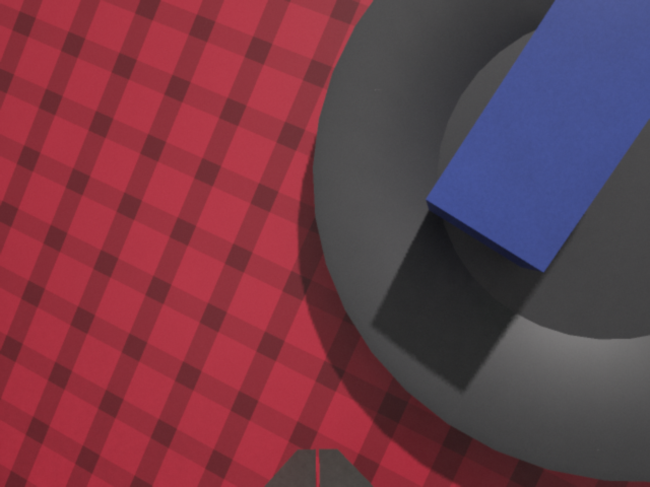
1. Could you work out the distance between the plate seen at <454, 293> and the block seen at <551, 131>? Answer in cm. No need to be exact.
6
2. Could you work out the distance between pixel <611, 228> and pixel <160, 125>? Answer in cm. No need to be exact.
15
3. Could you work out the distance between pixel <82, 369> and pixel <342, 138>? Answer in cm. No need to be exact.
13
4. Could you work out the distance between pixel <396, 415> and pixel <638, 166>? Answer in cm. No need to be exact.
10
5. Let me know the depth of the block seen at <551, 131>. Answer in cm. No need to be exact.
13
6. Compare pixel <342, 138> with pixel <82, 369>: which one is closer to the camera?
pixel <342, 138>
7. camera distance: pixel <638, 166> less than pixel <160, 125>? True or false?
true
